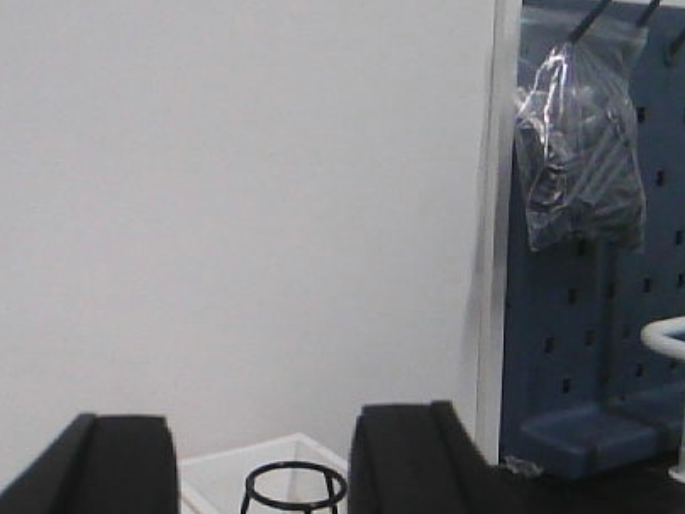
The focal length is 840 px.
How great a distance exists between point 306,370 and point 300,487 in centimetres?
19.3

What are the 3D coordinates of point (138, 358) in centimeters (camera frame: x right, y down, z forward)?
(-18.9, 9.5, 76.0)

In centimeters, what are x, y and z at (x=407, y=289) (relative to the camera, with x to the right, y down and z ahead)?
(7.2, 3.6, 93.3)

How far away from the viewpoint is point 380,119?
2.882 feet

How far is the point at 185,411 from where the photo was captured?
79.6 cm

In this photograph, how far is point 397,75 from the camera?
882mm

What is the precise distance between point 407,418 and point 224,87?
694 millimetres

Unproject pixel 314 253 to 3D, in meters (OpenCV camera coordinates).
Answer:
(-0.029, -0.003, 0.855)

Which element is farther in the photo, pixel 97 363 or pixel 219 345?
pixel 219 345

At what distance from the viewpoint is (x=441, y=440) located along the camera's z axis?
0.108 metres

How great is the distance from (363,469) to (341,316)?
0.784 meters

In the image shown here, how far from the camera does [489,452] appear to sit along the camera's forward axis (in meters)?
1.029

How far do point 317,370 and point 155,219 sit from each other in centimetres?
24.8

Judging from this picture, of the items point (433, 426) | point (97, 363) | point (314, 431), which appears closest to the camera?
point (433, 426)

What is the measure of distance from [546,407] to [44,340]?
2.021 ft

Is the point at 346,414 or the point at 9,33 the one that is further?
the point at 346,414

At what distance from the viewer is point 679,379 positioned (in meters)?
1.185

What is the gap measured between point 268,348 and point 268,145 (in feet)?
0.671

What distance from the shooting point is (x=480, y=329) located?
3.293ft

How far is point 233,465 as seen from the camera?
75.5 cm

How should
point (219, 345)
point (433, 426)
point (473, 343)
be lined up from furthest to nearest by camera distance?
1. point (473, 343)
2. point (219, 345)
3. point (433, 426)

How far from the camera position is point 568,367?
1.056 meters

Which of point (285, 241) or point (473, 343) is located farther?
point (473, 343)
